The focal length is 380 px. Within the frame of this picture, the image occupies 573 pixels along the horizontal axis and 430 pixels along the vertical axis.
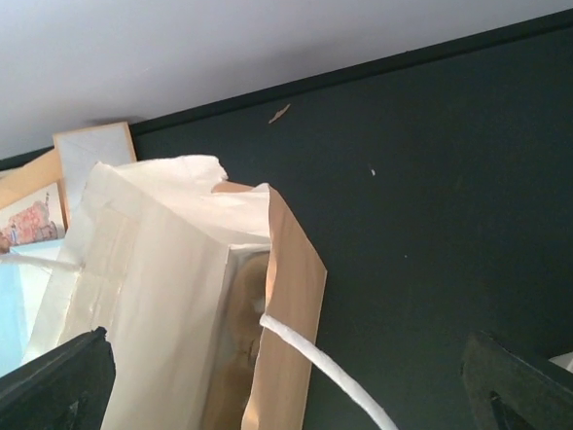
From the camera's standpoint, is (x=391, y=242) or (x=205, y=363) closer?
(x=205, y=363)

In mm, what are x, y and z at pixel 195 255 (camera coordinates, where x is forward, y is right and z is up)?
(338, -82, -36)

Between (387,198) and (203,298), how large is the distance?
0.24 meters

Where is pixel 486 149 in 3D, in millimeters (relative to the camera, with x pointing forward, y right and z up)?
(452, 236, 77)

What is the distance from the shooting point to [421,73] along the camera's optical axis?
0.51 metres

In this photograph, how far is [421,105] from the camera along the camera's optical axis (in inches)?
19.43

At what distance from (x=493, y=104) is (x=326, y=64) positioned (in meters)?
0.23

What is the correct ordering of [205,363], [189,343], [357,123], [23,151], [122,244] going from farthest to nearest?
1. [23,151]
2. [357,123]
3. [205,363]
4. [189,343]
5. [122,244]

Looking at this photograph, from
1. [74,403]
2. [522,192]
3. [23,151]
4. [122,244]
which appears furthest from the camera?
[23,151]

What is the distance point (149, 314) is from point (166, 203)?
0.272 ft

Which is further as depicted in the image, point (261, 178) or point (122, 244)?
point (261, 178)

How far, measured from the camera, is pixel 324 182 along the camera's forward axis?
49.2 centimetres

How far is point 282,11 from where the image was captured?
1.518 feet

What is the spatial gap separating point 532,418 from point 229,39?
51.7 cm

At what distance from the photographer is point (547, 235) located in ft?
1.32

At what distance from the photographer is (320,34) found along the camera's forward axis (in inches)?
19.74

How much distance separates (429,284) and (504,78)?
278mm

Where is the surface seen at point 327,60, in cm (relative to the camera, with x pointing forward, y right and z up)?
(54.7, 5.8, 22.1)

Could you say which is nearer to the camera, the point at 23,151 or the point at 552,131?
the point at 552,131

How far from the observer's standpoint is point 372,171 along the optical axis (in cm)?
47.9

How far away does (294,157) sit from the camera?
51.7cm

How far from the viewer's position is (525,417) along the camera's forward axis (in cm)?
7.3

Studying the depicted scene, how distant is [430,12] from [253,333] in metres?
0.45
